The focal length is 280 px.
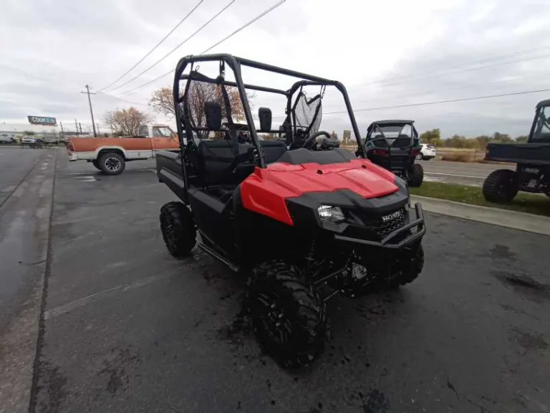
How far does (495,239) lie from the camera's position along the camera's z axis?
4.20 m

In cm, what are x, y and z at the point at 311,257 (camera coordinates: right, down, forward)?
(24, 33, 183)

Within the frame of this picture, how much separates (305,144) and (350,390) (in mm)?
1887

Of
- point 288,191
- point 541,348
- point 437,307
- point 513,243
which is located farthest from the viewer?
point 513,243

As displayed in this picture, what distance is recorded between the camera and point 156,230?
15.3ft

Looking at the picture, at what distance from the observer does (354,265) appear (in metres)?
1.90

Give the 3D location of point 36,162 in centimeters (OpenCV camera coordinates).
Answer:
(-1441, -266, 1703)

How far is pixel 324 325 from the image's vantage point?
170 cm

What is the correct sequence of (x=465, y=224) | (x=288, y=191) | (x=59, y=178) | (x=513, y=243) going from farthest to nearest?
(x=59, y=178) > (x=465, y=224) > (x=513, y=243) > (x=288, y=191)

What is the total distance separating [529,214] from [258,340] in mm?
5837

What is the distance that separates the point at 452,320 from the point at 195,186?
2.79 metres

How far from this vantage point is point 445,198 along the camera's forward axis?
6660 mm

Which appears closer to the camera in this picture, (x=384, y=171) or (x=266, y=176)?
(x=266, y=176)

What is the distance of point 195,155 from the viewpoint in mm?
3016

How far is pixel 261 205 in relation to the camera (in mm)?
1842

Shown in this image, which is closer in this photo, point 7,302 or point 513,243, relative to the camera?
point 7,302

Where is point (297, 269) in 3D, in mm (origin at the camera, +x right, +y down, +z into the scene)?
(148, 410, 1842)

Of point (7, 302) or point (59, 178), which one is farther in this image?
point (59, 178)

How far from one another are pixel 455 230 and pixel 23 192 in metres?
10.5

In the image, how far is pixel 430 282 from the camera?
299 cm

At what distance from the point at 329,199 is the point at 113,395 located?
173 centimetres

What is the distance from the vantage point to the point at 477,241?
13.6 ft

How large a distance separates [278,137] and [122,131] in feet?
187
